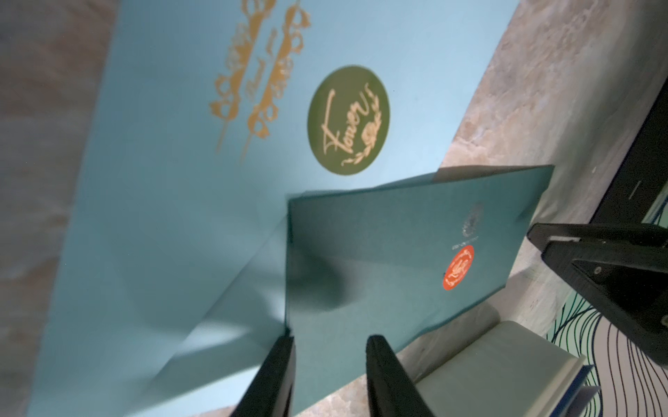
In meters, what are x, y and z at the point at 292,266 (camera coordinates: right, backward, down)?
(-0.014, -0.087, 0.019)

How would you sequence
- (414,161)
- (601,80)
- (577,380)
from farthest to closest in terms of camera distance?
(577,380)
(601,80)
(414,161)

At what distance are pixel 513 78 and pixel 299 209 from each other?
12.3 centimetres

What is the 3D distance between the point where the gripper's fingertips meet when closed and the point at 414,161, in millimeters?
79

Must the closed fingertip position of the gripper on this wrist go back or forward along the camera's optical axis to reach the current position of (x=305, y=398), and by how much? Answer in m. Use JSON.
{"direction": "forward", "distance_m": 0.029}

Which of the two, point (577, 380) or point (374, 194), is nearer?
point (374, 194)

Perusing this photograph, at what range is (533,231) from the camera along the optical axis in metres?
0.209

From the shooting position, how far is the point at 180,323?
7.1 centimetres

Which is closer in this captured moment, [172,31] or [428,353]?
[172,31]

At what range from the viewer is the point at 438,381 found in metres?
0.190

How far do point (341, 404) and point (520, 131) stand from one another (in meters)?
0.187

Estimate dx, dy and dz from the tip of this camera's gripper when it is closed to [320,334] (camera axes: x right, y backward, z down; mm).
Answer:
(-4, -16, 4)

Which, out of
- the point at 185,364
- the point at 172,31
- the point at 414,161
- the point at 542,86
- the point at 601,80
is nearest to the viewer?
the point at 172,31

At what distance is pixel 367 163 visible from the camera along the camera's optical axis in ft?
0.277

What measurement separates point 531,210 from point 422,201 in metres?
0.146

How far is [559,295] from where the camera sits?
427 millimetres

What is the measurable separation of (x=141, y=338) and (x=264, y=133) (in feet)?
0.214

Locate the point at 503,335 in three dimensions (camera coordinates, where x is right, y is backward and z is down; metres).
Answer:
(0.175, -0.235, 0.116)

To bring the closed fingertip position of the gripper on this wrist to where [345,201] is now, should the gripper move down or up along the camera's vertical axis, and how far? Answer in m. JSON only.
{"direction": "up", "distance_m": 0.054}

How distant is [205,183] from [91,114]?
0.077ft

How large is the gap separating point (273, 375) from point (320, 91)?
79 mm

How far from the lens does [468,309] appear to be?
19.6cm

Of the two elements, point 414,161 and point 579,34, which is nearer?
point 414,161

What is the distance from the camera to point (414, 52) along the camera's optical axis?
76 millimetres

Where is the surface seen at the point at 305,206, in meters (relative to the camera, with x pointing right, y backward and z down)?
(-0.008, -0.079, -0.002)

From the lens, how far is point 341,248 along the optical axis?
96 mm

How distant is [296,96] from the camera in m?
0.063
